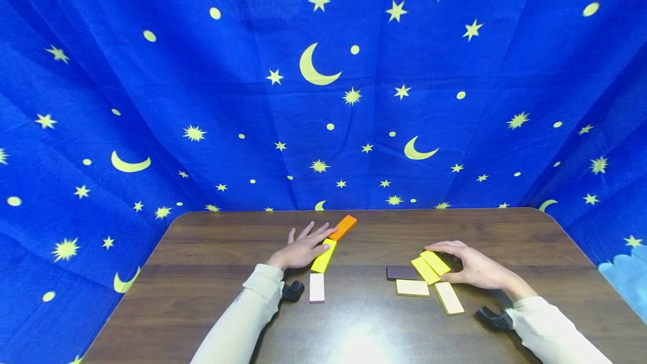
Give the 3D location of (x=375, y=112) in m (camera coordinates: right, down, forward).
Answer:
(0.095, -0.149, 0.459)

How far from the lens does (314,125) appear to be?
18.84 inches

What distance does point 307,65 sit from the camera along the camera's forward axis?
1.296ft

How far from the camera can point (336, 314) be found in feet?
1.51

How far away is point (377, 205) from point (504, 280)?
314 mm

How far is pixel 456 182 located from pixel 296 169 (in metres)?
0.38

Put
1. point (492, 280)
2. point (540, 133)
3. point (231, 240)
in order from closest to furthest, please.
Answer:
point (492, 280) → point (540, 133) → point (231, 240)

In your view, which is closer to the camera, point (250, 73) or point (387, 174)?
point (250, 73)

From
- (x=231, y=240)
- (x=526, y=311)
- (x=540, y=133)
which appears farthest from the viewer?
(x=231, y=240)

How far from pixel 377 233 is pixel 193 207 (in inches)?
20.26

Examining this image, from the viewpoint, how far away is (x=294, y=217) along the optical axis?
66.9 cm

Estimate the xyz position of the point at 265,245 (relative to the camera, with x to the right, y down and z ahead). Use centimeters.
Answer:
(-14.8, 17.4, 59.4)

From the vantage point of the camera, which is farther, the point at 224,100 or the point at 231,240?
the point at 231,240

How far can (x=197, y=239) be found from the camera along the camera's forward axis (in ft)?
2.00

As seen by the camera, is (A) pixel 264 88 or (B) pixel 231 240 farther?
(B) pixel 231 240

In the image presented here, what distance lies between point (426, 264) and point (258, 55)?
1.796 ft

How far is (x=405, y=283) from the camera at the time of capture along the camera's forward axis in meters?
0.49

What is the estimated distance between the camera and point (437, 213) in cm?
64.0

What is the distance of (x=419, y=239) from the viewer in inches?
22.72

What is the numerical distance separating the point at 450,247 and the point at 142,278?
2.241 ft

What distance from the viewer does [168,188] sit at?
609 mm

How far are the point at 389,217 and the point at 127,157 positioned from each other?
0.63 metres

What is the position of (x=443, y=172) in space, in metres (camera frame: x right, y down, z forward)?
(0.270, -0.025, 0.545)
